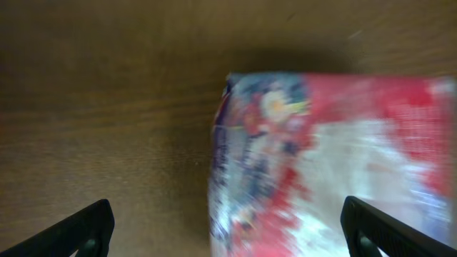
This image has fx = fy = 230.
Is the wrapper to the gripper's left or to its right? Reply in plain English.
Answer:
Looks like right.
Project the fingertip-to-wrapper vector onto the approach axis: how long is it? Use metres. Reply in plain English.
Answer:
The wrapper: 0.032 m.
